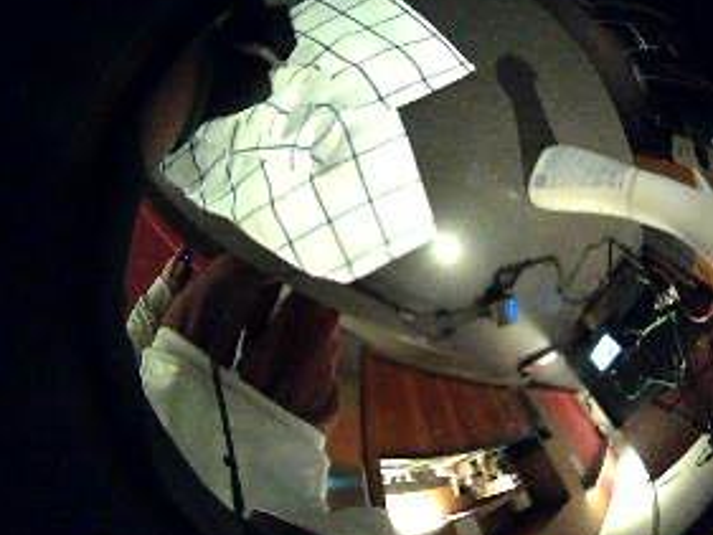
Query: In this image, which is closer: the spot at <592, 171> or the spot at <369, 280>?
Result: spot at <592, 171>
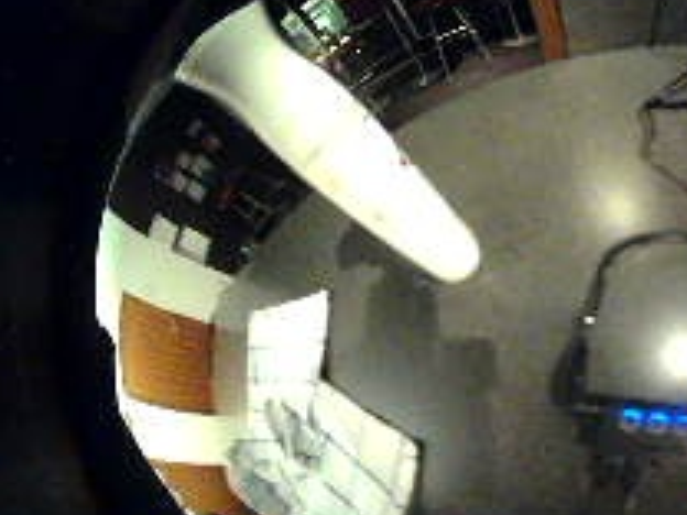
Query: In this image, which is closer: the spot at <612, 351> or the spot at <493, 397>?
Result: spot at <612, 351>
